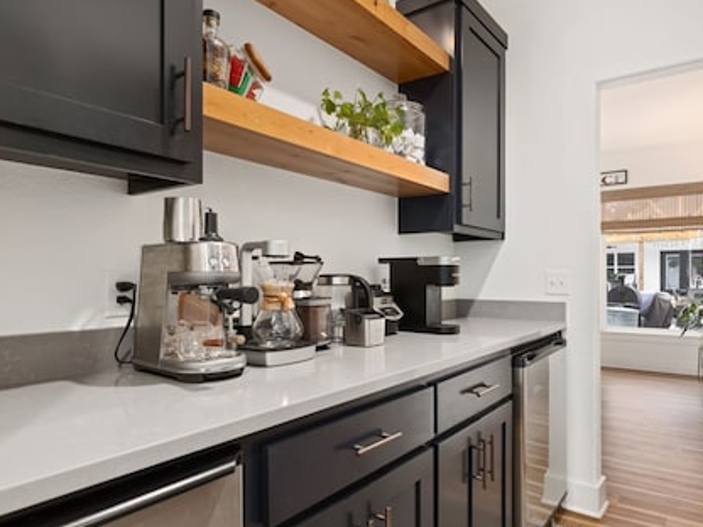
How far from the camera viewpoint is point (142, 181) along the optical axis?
134cm

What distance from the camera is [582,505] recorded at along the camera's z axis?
2239mm

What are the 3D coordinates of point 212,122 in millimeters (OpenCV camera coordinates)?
(-340, -351, 1321)

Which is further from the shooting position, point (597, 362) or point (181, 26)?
point (597, 362)

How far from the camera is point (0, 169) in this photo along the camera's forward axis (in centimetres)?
119

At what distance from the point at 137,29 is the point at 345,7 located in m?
0.87

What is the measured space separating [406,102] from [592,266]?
1180mm

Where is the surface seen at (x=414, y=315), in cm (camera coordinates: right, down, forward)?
(27, 21, 200)

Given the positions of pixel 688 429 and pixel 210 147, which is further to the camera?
pixel 688 429

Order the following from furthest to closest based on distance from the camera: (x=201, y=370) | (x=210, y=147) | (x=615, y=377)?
(x=615, y=377) > (x=210, y=147) > (x=201, y=370)

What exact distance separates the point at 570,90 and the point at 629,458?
2222mm

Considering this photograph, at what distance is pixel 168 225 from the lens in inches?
47.1

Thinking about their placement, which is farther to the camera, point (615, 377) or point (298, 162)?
point (615, 377)

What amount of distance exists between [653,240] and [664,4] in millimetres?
4348

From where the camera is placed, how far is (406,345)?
5.40 ft

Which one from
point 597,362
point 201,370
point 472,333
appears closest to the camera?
point 201,370

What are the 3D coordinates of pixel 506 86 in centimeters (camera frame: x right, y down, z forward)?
(85, -96, 265)

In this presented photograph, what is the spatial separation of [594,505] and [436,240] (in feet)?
5.04

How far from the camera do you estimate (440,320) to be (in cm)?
200

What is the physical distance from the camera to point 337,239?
2046 millimetres

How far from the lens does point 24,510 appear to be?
2.08ft

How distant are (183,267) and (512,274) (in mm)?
1909

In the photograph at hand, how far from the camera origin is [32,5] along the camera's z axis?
3.12 feet
